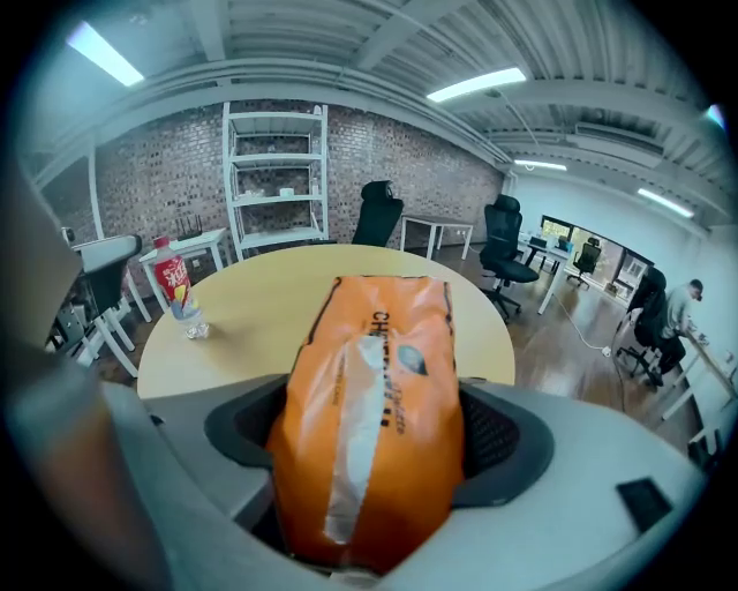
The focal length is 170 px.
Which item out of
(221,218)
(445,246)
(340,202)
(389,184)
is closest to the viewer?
(389,184)

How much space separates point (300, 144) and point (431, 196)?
97.57 inches

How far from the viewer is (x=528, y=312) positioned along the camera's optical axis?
1623 millimetres

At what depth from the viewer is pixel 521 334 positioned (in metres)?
1.307

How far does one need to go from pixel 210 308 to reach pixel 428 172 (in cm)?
360.9

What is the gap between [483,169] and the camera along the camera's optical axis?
11.171 ft

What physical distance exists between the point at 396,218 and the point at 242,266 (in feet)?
2.969

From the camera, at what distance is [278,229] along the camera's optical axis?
81.24 inches

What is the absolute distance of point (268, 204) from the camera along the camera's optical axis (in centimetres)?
187.0

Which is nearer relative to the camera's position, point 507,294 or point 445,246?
point 507,294

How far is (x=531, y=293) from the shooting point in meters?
2.026

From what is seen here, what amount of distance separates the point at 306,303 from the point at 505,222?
2050mm

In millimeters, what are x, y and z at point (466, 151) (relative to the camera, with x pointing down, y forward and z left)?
(-3084, 2942, -2123)

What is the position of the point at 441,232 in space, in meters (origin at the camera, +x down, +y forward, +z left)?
(-1.282, 3.544, -1.544)

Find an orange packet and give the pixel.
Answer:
[367,417]

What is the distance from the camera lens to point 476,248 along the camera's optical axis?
3969 millimetres

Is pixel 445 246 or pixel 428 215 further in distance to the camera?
pixel 445 246

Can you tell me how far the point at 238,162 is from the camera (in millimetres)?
1139
